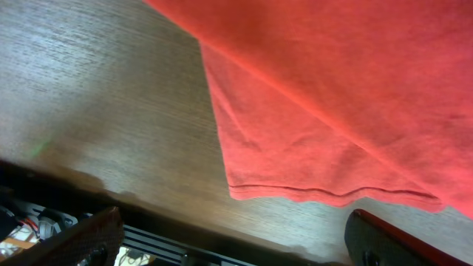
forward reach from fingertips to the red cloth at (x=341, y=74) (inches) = 3
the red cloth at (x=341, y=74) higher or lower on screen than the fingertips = higher
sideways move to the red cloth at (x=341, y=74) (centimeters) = 6 to the right
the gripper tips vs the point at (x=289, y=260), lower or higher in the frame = higher
